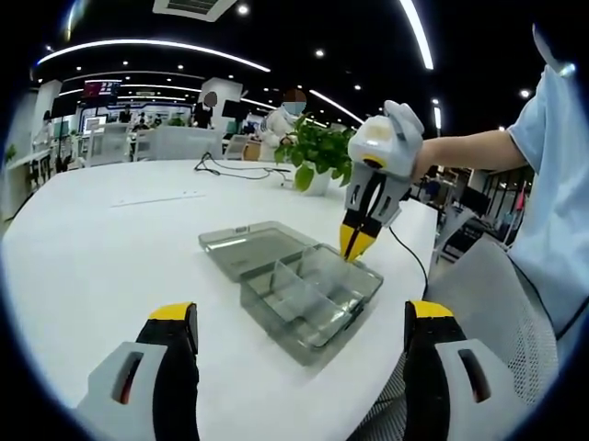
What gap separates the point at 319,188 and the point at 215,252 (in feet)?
1.878

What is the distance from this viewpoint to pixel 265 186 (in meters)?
0.740

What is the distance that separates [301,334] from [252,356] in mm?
60

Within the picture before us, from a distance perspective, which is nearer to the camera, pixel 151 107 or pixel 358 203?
pixel 358 203

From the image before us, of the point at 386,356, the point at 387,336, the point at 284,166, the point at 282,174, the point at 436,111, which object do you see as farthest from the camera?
the point at 436,111

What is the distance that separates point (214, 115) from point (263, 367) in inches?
176.69

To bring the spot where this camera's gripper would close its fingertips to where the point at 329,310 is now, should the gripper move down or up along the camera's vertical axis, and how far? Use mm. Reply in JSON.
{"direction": "down", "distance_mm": 35}

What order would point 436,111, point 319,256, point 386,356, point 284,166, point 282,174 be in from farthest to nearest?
point 436,111 > point 284,166 > point 282,174 > point 319,256 > point 386,356

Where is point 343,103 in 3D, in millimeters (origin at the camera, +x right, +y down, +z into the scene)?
(1206, -3172, 4521)

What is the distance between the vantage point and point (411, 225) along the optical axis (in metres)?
0.731

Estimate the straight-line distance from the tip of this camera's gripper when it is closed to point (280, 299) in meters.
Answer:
0.130

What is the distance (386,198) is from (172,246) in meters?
0.325

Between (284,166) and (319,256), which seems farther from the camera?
(284,166)

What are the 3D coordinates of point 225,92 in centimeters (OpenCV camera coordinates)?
(-209.0, -357.5, 430.4)

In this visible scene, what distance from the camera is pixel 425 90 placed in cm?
269.6

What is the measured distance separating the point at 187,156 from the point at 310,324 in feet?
3.760

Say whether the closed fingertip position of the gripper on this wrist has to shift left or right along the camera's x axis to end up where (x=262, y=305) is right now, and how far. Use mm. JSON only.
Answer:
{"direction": "left", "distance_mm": 39}

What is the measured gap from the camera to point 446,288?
0.263 meters

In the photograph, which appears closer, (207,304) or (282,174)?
(207,304)

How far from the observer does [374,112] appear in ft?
14.535

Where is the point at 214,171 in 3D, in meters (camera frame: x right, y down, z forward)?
(-0.365, -0.208, 0.764)

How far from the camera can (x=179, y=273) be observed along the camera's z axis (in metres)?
0.223

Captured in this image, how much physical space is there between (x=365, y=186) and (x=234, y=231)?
218 mm

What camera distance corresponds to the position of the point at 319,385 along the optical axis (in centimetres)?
13.3

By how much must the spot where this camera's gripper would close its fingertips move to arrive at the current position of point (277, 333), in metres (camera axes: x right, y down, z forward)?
(-0.028, 0.067, 0.069)

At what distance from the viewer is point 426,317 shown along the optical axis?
0.242ft

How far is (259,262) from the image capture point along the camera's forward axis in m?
0.256
